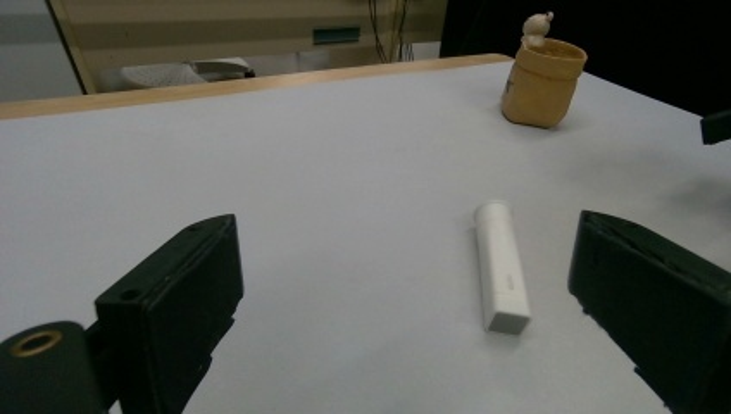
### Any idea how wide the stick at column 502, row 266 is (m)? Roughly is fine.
About 0.02m

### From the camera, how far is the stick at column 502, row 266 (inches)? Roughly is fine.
About 8in

